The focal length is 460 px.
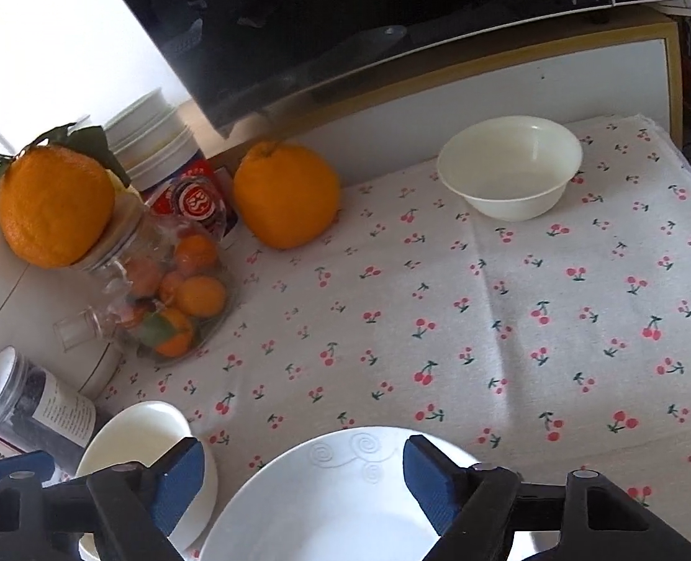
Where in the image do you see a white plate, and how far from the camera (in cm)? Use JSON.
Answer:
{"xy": [328, 514], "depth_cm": 23.2}

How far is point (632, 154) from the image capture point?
335mm

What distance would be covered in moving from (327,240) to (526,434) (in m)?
0.249

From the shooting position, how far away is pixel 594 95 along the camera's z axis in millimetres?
389

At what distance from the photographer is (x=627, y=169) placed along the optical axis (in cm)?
33.0

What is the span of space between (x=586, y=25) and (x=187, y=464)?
1.564 ft

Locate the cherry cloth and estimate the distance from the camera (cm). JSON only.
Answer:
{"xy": [552, 341], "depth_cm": 26.5}

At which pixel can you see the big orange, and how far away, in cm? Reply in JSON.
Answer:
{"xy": [288, 195], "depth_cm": 38.2}

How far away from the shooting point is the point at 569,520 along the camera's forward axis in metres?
0.065

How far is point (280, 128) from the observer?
44.5 cm

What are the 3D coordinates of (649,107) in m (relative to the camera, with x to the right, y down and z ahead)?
(0.321, -0.190, 0.386)

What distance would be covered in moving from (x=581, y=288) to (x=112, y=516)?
0.966 ft

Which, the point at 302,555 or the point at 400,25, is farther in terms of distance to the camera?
the point at 400,25

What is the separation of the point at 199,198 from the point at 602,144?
381mm

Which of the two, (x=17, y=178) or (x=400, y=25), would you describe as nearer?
(x=17, y=178)

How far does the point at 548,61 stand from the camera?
0.374m

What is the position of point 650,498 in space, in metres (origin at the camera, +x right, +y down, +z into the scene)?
(0.158, 0.103, 0.178)

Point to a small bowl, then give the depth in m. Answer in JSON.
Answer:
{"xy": [511, 167], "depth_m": 0.371}

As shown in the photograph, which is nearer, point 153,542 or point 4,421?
point 153,542

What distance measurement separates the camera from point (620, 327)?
24.9 cm

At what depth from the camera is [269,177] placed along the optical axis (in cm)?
37.7
